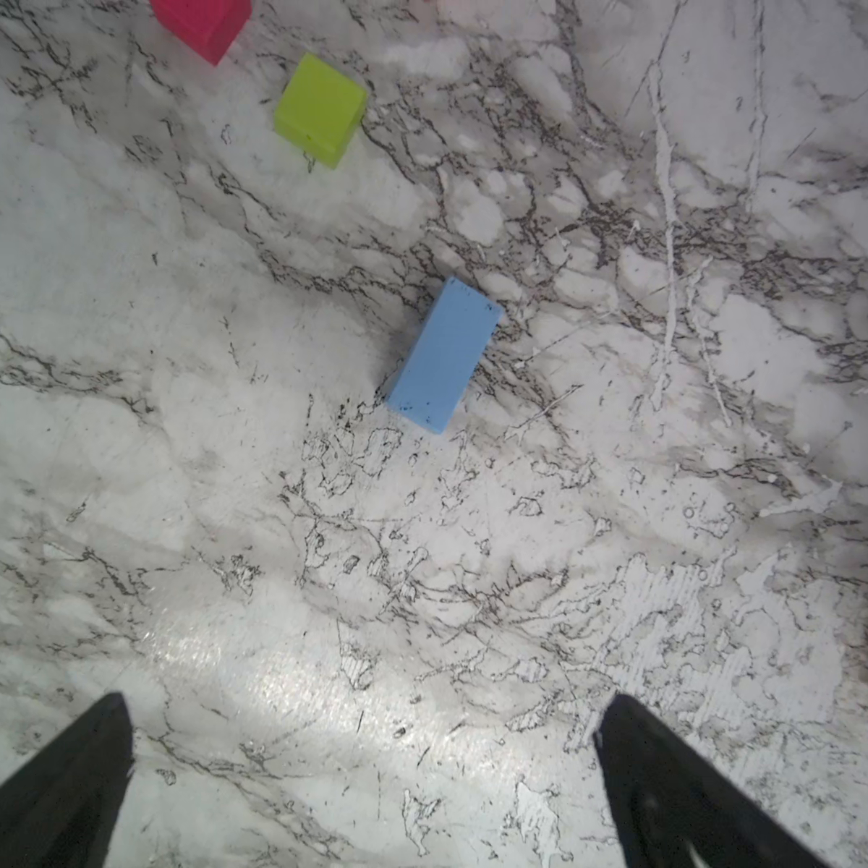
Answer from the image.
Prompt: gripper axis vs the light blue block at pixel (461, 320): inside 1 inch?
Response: No

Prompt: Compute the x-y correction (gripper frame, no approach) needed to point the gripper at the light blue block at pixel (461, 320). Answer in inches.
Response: 1.8 inches to the right; 1.5 inches up

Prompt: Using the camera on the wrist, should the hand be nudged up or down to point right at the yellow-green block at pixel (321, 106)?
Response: Up

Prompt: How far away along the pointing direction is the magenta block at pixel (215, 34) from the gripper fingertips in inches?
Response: ~7.7 inches

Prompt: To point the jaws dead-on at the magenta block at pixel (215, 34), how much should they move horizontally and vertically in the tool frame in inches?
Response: 2.4 inches to the left; 5.6 inches up

